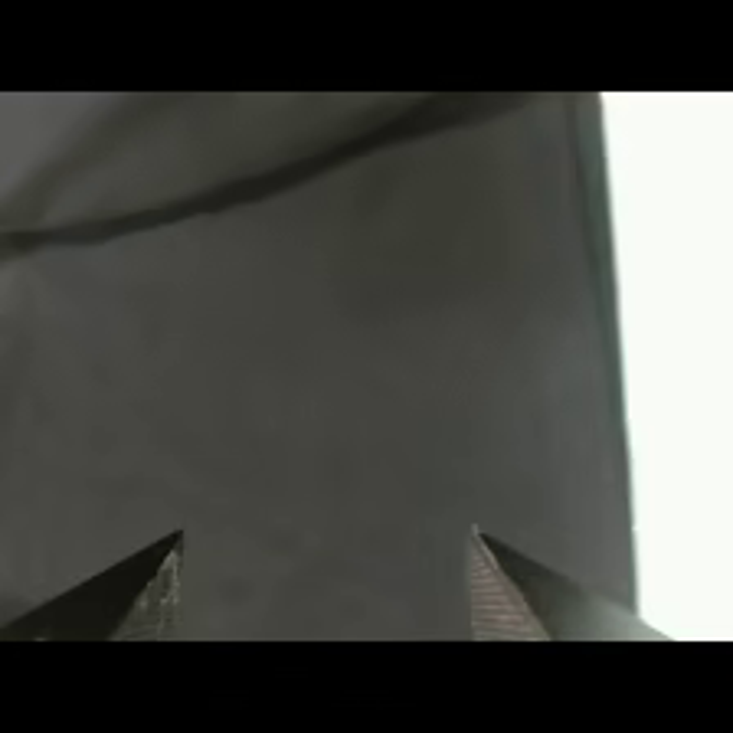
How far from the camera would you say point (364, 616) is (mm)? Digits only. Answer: 291
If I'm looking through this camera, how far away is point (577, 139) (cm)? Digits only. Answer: 20.0
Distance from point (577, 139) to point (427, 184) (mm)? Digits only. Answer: 44
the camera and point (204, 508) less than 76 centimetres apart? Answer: yes
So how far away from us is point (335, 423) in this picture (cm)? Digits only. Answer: 26.8
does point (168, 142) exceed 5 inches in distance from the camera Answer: yes
